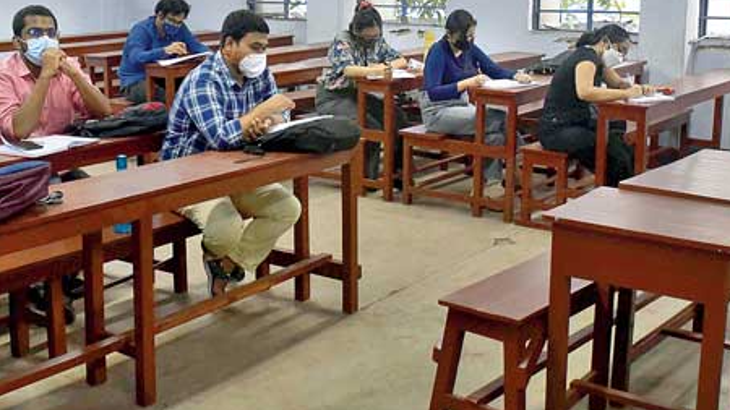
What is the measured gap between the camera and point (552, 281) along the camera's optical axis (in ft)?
10.0

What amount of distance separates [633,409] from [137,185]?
171 cm

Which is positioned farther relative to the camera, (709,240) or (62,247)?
(62,247)

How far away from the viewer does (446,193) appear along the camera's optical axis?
625 centimetres

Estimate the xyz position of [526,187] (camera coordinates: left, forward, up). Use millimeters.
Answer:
(-862, 5985, 94)

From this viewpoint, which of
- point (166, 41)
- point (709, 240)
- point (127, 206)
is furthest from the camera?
point (166, 41)

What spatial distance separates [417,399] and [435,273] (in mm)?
1487

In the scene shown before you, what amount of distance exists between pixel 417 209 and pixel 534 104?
3.94 ft

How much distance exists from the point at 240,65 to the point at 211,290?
884mm

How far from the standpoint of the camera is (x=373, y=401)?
142 inches

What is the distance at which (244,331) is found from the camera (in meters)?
4.24

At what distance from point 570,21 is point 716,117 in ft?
5.26

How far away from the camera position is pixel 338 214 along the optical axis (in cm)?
610

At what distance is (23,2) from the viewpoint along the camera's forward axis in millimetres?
10491

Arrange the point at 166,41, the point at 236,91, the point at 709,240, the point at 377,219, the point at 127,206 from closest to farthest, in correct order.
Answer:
the point at 709,240 < the point at 127,206 < the point at 236,91 < the point at 377,219 < the point at 166,41

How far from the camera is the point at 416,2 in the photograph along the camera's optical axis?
9.38 m

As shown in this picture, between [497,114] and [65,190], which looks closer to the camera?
[65,190]

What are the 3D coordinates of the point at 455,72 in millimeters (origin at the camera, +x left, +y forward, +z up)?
(-519, 6489, 766)

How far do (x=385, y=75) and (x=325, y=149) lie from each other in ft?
8.16

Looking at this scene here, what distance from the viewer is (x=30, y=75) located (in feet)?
15.0

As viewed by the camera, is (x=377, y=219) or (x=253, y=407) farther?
(x=377, y=219)

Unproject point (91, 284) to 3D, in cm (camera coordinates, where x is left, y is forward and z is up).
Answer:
(87, 353, -25)

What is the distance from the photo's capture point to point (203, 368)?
3.87 m
